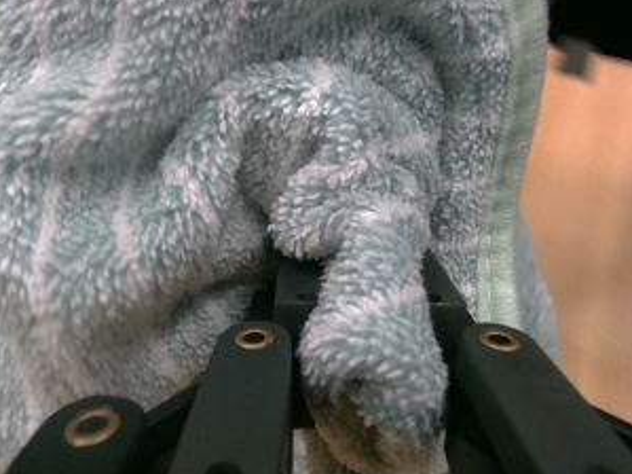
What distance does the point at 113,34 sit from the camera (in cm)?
7.8

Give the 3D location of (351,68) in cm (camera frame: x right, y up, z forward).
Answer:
(0.7, 3.4, 9.3)

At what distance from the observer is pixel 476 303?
0.349 ft

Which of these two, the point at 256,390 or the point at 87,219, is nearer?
the point at 256,390

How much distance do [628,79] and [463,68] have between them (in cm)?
26.4

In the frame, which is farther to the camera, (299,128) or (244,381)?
(299,128)

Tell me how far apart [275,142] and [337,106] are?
1.3 cm

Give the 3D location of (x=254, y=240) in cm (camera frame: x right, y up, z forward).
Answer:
(-1.3, -0.1, 9.4)

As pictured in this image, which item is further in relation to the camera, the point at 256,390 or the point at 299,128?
the point at 299,128

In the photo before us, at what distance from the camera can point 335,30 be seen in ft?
0.30

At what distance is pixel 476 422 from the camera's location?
0.07 m

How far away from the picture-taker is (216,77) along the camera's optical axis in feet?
0.28

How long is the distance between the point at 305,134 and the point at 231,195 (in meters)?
0.02

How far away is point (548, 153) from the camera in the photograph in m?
0.25

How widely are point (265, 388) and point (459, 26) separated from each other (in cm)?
7.9

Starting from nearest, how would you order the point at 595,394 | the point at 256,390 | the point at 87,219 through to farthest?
the point at 256,390
the point at 87,219
the point at 595,394

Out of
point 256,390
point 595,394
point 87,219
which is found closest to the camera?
point 256,390

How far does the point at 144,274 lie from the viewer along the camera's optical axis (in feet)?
0.27

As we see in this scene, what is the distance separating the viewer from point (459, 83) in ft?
0.33

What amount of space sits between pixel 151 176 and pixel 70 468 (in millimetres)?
53

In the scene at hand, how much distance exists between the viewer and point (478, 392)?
64 millimetres

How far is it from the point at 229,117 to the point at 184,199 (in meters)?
0.02

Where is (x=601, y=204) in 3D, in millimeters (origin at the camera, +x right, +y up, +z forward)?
(137, 16, 223)
